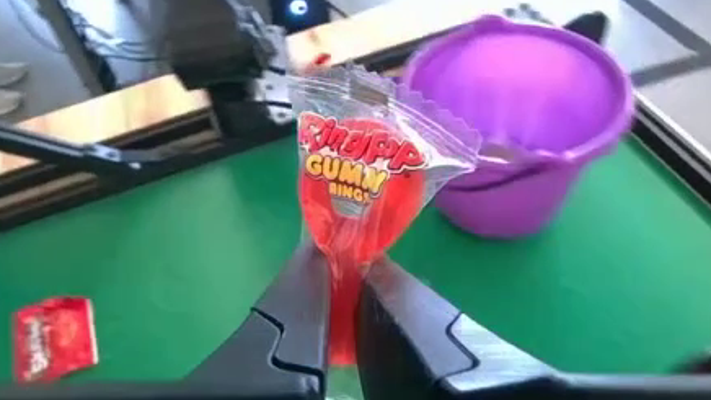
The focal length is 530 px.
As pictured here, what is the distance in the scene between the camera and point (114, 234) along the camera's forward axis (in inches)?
20.84

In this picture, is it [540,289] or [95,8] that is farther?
[95,8]

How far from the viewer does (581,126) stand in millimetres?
456

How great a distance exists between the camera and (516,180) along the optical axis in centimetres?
36.7

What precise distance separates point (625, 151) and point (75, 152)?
1.792 ft

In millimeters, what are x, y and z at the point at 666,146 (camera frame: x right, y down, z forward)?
(285, -50, 519)

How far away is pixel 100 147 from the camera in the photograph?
0.535 metres

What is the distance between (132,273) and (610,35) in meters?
1.947

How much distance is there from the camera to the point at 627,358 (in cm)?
41.4

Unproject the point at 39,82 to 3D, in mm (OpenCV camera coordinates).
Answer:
(-1351, -503, 2126)

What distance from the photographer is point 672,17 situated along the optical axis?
78.38 inches

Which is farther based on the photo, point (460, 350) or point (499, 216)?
point (499, 216)

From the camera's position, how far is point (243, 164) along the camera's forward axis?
0.575 m

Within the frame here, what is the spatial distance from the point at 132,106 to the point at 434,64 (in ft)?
1.322

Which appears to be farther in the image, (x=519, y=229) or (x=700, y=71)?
(x=700, y=71)

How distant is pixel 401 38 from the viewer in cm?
68.5

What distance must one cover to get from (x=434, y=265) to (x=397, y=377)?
0.407 m
